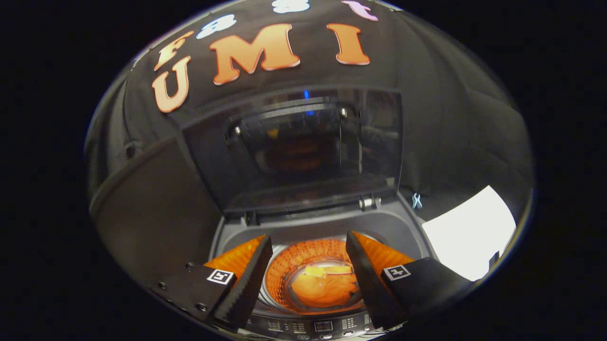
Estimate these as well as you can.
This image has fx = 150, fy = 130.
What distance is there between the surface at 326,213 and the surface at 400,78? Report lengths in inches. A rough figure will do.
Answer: About 30 inches apart.
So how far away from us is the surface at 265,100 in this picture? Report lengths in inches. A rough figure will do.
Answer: The depth is 8 inches.
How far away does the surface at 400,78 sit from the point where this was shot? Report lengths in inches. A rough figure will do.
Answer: About 19 inches from the camera.
